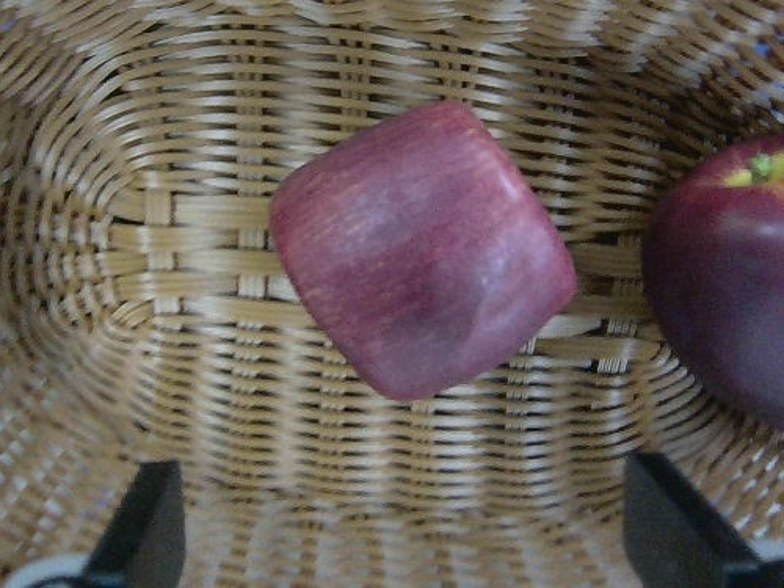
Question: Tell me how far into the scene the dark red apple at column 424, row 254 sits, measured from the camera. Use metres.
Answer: 0.171 m

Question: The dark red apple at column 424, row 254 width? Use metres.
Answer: 0.061 m

